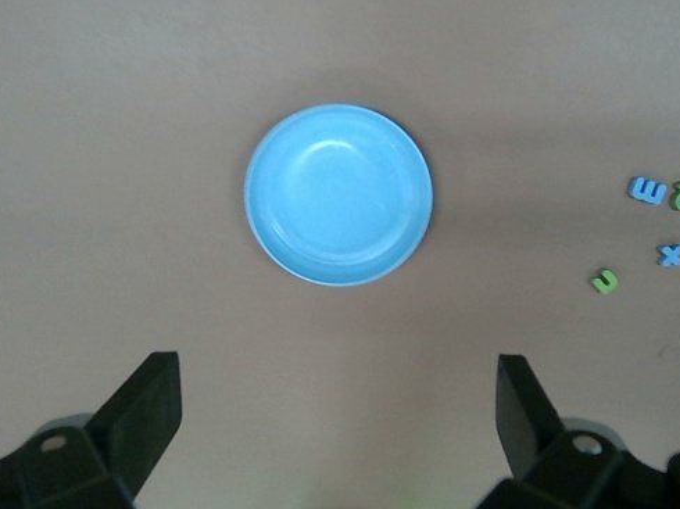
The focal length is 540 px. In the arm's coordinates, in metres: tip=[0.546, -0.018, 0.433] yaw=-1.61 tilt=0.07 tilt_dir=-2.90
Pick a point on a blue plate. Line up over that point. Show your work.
Blue plate: at (337, 186)
Spot straight below the gripper: (355, 178)
Offset right in the image ≈ -0.020 m
Offset up in the image ≈ -0.008 m
Image right, in the arm's axes = (cos(yaw), sin(yaw)) = (cos(-1.61), sin(-1.61)) = (-0.039, -0.999)
Image up, in the arm's axes = (-sin(yaw), cos(yaw)) = (0.999, -0.039)
Move = offset right * image right + offset up * image up = -0.020 * (-0.039, -0.999) + (-0.008) * (0.999, -0.039) = (-0.007, 0.020) m
New position = tip + move = (0.546, -0.018) + (-0.007, 0.020) = (0.539, 0.002) m
Length of the move = sqrt((-0.007)^2 + 0.020^2) = 0.021 m
Lined up to begin with (within 0.02 m)? 0.021 >= 0.02, so no
